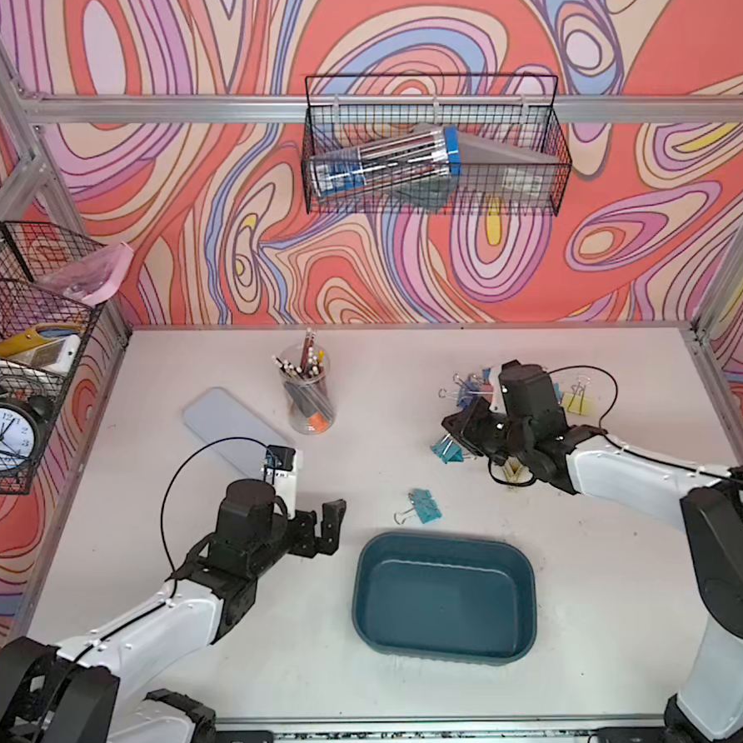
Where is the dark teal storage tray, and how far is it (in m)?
(418, 598), 0.890 m
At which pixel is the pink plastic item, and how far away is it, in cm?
(94, 279), 78.6 cm
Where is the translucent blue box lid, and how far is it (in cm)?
(222, 422), 106.3 cm
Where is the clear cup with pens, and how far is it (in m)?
(307, 389), 0.982 m
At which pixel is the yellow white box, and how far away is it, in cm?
(55, 347), 76.0 cm
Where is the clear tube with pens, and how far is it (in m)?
(436, 154), 0.794 m
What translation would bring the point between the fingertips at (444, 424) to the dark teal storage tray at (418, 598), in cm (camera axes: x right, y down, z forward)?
-4.4, 25.0, -6.1
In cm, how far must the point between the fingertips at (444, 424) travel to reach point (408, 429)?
13.3
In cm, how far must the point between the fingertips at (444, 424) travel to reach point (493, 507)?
16.1
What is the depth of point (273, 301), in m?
1.217
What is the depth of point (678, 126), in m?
0.957
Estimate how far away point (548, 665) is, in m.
0.831
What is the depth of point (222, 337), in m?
1.252
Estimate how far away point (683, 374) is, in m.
1.179
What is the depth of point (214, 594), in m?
0.618
